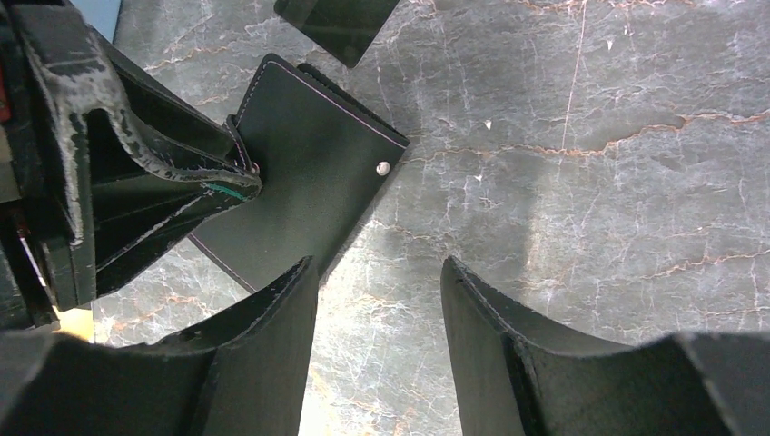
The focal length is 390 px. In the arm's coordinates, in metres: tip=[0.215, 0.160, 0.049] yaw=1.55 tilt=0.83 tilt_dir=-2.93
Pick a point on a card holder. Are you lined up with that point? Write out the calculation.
Card holder: pixel (316, 141)
Spot straight below the gripper: (402, 245)
Offset right in the picture: about -0.036 m
Offset up in the picture: about 0.050 m
Picture right, in the arm's axes = (cos(yaw), sin(yaw)) = (cos(1.55), sin(1.55)) = (0.021, 1.000)
Picture up, in the arm's axes = (-sin(yaw), cos(yaw)) = (-1.000, 0.021)
Move = offset right * picture right + offset up * picture up = -0.036 * (0.021, 1.000) + 0.050 * (-1.000, 0.021) = (-0.051, -0.035) m
Goal = tip + move = (0.215, 0.160) + (-0.051, -0.035) = (0.164, 0.125) m
Distance to move = sqrt((-0.051)^2 + (-0.035)^2) = 0.062 m
Lined up (within 0.02 m)? 0.062 >= 0.02, so no
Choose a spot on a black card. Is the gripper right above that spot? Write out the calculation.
Black card: pixel (340, 23)
Spot straight below the gripper: (402, 245)
Offset right in the picture: about -0.029 m
Offset up in the picture: about 0.107 m
Picture right, in the arm's axes = (cos(yaw), sin(yaw)) = (cos(1.55), sin(1.55)) = (0.021, 1.000)
Picture up, in the arm's axes = (-sin(yaw), cos(yaw)) = (-1.000, 0.021)
Move = offset right * picture right + offset up * picture up = -0.029 * (0.021, 1.000) + 0.107 * (-1.000, 0.021) = (-0.108, -0.027) m
Goal = tip + move = (0.215, 0.160) + (-0.108, -0.027) = (0.107, 0.133) m
Distance to move = sqrt((-0.108)^2 + (-0.027)^2) = 0.111 m
Lined up (within 0.02 m)? 0.111 >= 0.02, so no
